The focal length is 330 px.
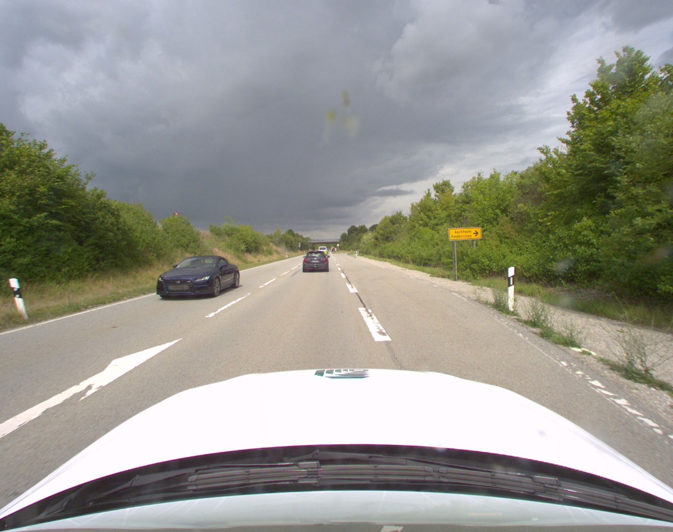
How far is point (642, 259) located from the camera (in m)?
8.10

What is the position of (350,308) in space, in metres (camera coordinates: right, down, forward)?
(0.35, 1.06, 8.43)

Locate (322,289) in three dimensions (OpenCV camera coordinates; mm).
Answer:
(-561, 865, 12899)

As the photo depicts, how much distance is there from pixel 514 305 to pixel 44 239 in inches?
661

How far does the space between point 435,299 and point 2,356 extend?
916 centimetres

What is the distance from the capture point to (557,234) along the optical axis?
1125cm

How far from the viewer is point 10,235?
11.4 metres

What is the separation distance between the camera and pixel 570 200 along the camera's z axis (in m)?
13.9

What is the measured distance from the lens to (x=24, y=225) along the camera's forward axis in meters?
11.8

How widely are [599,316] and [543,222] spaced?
8788 mm

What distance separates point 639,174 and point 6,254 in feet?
60.8

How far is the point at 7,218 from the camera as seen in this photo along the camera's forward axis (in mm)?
11436

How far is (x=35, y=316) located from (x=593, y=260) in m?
15.7

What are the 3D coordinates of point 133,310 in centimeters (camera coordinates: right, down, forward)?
(-538, 115, 881)

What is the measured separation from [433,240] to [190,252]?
21.5 metres

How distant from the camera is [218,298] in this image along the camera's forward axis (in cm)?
1090

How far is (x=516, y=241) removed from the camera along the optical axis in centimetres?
1669

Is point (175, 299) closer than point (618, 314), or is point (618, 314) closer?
point (618, 314)

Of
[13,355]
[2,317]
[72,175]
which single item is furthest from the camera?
[72,175]

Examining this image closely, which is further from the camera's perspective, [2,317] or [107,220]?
[107,220]

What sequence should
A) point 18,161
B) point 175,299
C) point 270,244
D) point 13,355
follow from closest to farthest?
point 13,355 → point 175,299 → point 18,161 → point 270,244

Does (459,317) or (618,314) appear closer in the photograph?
(459,317)

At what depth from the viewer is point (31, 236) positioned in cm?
1241
